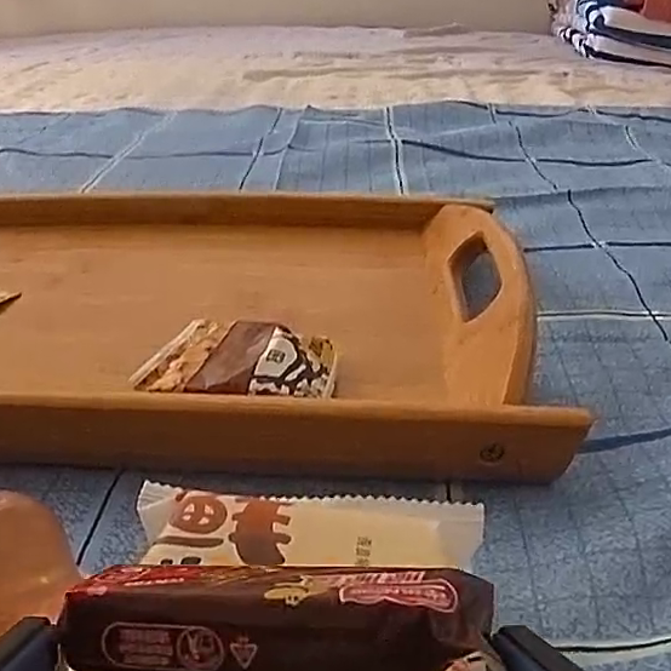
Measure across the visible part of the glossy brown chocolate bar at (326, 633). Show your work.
True size ≈ 6.4 cm
Edges: (58, 632), (487, 634)
Apparent size = √((487 − 58)² + (634 − 632)²) = 429 px
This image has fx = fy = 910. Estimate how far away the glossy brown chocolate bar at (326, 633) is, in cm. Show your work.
Depth = focal length × true size / apparent size = 910 × 6.4 / 429 = 13.6 cm
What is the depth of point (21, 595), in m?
0.215
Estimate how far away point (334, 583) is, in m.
0.133
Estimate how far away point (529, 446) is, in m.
0.276
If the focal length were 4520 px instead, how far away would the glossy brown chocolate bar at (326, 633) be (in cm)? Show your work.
Depth = focal length × true size / apparent size = 4520 × 6.4 / 429 = 67.4 cm
